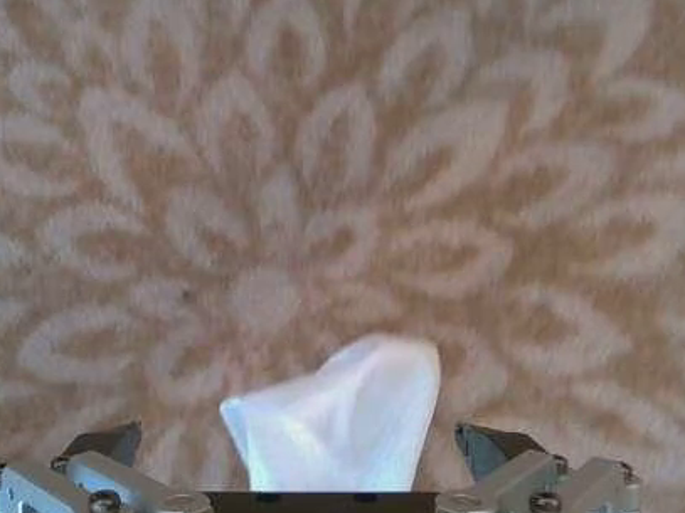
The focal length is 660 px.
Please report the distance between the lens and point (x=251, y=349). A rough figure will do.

290 mm.

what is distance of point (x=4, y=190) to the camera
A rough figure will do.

297 mm.

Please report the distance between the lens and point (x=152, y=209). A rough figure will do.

300 mm.

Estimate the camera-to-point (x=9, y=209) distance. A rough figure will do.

295 mm.

